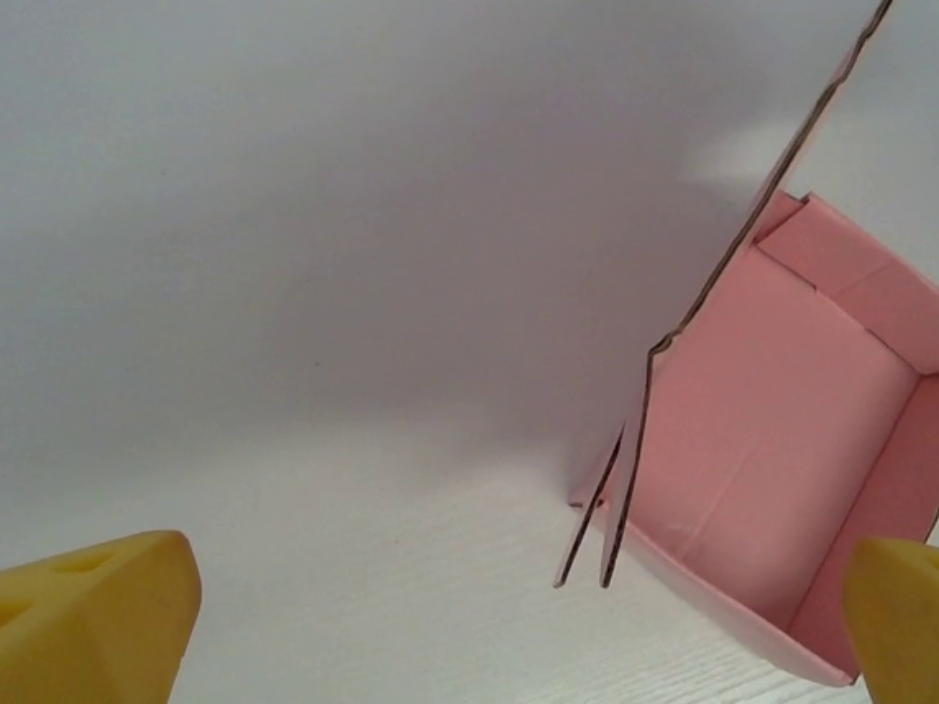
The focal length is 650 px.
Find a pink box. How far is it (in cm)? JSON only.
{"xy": [826, 393], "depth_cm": 28.5}
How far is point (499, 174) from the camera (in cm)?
27.9
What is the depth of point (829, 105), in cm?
32.4
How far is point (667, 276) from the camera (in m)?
0.284
